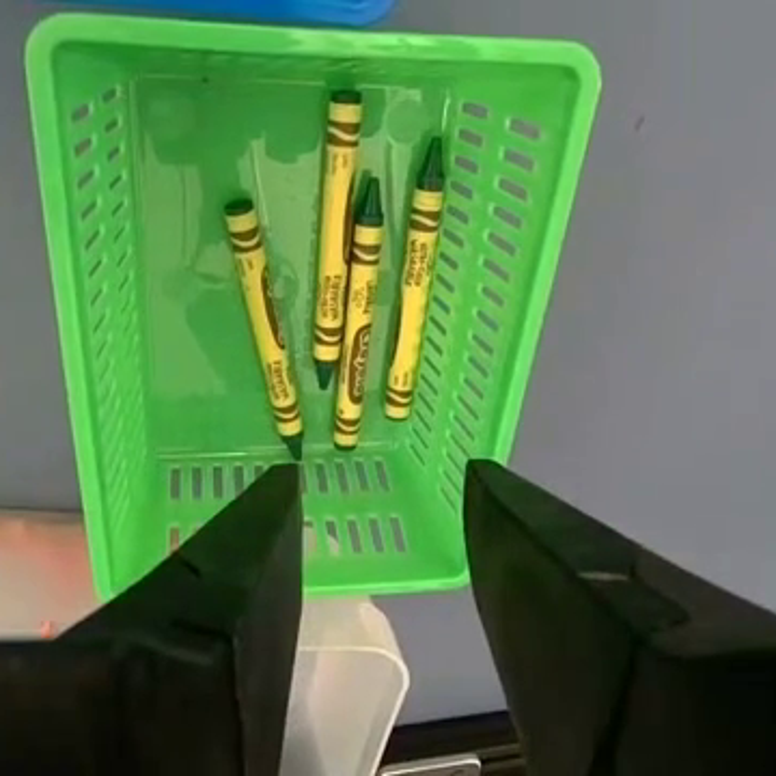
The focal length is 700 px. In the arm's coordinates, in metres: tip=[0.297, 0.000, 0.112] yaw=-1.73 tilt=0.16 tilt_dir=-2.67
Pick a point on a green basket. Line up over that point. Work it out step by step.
Green basket: pixel (123, 410)
Going straight down, the gripper lands at: (310, 268)
Offset right in the picture ≈ -0.055 m
Offset up in the picture ≈ -0.032 m
Picture right, in the arm's axes = (cos(yaw), sin(yaw)) = (cos(-1.73), sin(-1.73)) = (-0.159, -0.987)
Picture up, in the arm's axes = (-sin(yaw), cos(yaw)) = (0.987, -0.159)
Move = offset right × picture right + offset up × picture up = -0.055 × (-0.159, -0.987) + (-0.032) × (0.987, -0.159) = (-0.023, 0.059) m
Goal = tip + move = (0.297, 0.000) + (-0.023, 0.059) = (0.274, 0.059) m
Distance to move = √((-0.023)² + 0.059²) = 0.063 m
Lined up before moving (within 0.02 m)? 0.063 ≥ 0.02, so no
